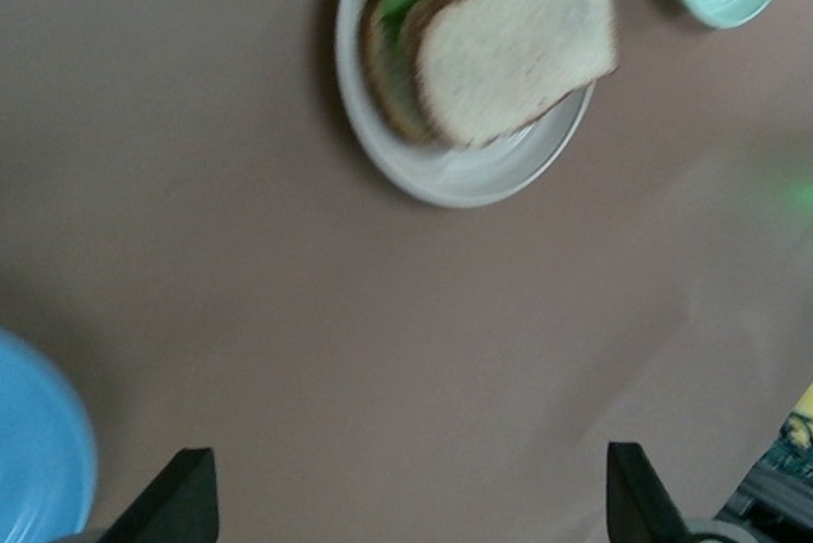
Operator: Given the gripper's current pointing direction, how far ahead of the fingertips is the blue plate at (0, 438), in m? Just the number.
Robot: 0.127
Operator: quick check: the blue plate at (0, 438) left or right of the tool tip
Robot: left
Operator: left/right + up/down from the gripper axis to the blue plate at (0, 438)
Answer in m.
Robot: 0.197 left, then 0.053 down
